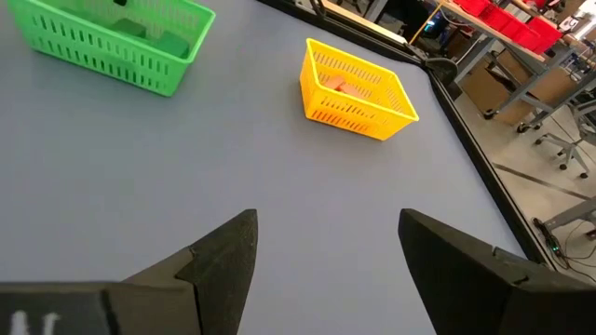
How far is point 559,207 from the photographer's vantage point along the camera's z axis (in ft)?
8.59

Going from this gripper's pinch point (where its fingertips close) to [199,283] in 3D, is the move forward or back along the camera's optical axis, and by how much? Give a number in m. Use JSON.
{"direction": "back", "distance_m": 0.050}

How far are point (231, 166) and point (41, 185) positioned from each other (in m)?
0.14

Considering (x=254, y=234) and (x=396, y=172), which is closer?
(x=254, y=234)

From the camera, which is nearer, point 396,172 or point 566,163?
point 396,172

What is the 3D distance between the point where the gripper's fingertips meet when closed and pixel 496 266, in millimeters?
55

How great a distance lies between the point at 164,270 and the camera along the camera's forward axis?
0.204 feet

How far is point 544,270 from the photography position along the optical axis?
0.205 ft

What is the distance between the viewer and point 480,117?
10.521 ft

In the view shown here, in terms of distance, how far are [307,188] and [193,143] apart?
0.388 feet

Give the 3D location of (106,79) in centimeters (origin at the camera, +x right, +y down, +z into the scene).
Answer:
(-18.2, -8.5, 28.3)

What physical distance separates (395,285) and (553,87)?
12.552 feet

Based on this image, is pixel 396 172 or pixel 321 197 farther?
pixel 396 172

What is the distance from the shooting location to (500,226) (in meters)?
0.42

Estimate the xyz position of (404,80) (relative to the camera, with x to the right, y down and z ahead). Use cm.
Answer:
(21.4, -18.0, 60.6)

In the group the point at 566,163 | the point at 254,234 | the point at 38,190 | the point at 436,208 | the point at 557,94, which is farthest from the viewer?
the point at 566,163

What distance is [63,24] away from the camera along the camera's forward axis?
25.3 centimetres

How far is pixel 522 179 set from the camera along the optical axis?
2.67 meters

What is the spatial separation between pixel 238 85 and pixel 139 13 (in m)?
0.14

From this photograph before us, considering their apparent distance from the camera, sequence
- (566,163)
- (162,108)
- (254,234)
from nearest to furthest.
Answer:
(254,234) → (162,108) → (566,163)

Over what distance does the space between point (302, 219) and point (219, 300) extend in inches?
8.32

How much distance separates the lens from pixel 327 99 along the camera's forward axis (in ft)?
1.15

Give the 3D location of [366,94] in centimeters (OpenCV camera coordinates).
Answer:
(10.4, -11.6, 46.3)

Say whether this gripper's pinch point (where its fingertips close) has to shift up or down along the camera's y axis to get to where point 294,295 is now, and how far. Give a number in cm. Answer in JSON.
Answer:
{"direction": "down", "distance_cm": 7.7}

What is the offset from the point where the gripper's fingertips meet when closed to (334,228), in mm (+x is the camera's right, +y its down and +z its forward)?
(24, 37, 179)

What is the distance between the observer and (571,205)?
2.75 m

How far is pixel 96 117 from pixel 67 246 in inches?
4.56
